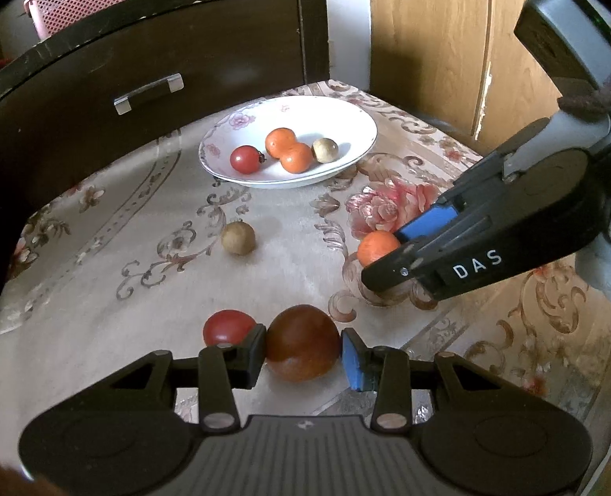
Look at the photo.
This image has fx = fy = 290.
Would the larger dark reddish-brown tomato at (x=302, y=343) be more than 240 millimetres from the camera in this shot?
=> No.
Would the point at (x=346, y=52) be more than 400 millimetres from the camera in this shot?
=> Yes.
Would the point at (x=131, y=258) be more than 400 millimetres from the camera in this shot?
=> No.
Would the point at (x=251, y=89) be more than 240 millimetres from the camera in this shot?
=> Yes.
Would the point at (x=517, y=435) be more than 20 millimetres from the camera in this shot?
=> Yes.
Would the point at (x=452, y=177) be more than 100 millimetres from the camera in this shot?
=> Yes.
